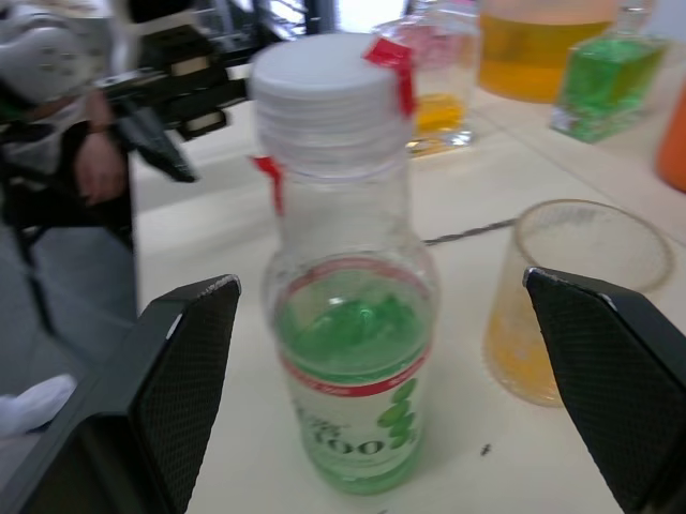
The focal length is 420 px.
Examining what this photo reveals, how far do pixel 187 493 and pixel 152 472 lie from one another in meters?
0.013

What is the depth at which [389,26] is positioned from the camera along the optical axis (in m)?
0.384

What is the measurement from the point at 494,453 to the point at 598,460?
0.515ft

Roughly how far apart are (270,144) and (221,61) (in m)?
0.187

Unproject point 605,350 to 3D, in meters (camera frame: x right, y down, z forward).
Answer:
(0.045, 0.017, 0.072)

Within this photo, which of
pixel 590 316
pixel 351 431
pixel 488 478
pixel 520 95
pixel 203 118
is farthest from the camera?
pixel 520 95

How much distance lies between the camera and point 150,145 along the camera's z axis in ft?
0.752

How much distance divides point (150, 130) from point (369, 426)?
0.191m

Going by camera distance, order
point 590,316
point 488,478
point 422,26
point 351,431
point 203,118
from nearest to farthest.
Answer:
point 590,316 → point 351,431 → point 488,478 → point 203,118 → point 422,26

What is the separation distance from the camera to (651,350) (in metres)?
0.062

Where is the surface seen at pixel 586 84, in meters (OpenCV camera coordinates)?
(0.241, -0.166, 0.413)

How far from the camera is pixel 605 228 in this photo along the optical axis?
0.695ft

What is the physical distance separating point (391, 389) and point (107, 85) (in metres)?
0.220

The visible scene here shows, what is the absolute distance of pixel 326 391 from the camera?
141mm

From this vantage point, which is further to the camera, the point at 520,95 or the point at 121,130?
the point at 520,95

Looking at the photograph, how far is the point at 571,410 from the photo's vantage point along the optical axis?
8.4cm

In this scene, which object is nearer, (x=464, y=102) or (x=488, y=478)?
(x=488, y=478)

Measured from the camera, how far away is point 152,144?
0.229 metres

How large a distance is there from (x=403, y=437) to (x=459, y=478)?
0.062 m

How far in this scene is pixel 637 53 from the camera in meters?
0.400

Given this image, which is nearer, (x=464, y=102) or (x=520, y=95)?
(x=464, y=102)

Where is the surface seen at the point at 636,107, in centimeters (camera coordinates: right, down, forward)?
(32.0, -15.8, 45.5)

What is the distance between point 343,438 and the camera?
160mm
